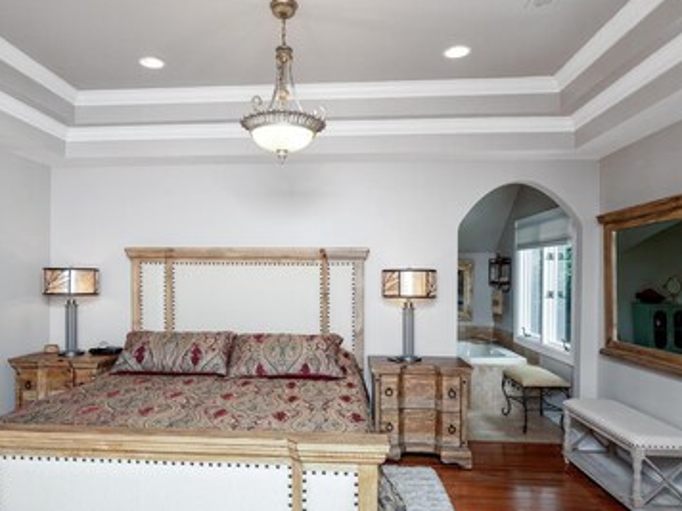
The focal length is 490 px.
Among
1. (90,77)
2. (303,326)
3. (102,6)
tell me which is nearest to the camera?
(102,6)

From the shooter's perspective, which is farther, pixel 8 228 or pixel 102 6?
pixel 8 228

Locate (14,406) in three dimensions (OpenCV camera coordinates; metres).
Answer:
(-2.63, 1.22, 3.68)

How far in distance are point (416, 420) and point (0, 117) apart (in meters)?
3.64

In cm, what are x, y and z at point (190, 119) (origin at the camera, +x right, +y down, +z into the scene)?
(-121, -107, 384)

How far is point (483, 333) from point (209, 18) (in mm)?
7126

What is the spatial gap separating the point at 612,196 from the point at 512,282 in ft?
12.6

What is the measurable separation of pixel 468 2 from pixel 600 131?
1480mm

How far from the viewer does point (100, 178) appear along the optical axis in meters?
4.25

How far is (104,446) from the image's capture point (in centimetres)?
190

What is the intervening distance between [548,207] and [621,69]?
3416 millimetres

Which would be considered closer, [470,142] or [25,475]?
[25,475]

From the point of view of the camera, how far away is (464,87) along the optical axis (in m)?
3.79

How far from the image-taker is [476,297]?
8753 millimetres

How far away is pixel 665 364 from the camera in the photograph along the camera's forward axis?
10.7 ft

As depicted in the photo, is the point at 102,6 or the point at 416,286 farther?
the point at 416,286

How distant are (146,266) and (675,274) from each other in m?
3.94

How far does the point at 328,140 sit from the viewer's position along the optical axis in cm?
386

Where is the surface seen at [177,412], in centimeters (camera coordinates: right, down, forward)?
(-89, 85, 255)

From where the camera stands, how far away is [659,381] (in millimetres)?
3397

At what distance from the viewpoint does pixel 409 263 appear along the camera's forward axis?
4.26m

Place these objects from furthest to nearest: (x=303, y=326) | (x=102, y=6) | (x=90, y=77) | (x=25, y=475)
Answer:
1. (x=303, y=326)
2. (x=90, y=77)
3. (x=102, y=6)
4. (x=25, y=475)

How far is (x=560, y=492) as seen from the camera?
10.8 ft
